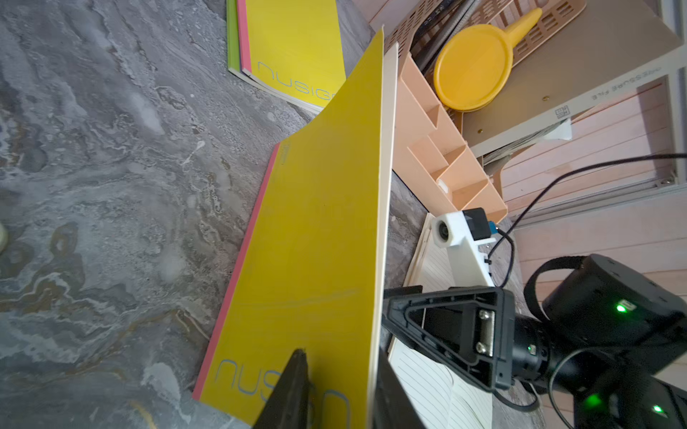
Behind pixel (460, 385), at a greater camera distance, sits pixel (456, 184), by 0.094 m.
Relative to the camera, pixel (340, 53) sits at a depth of 0.349 m.
Along the camera's viewing axis, pixel (123, 203) is 0.162 m out.
